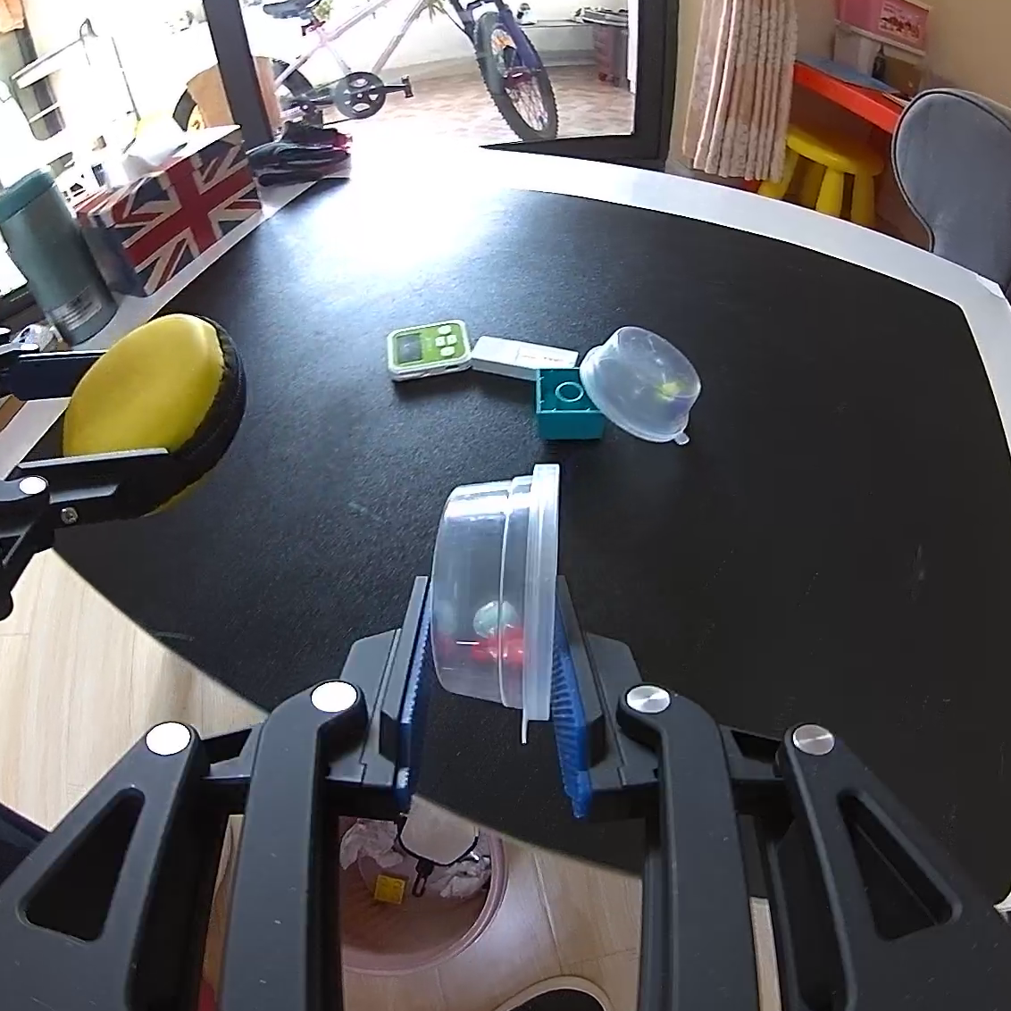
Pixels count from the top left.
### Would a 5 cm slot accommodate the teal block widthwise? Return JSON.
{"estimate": true}

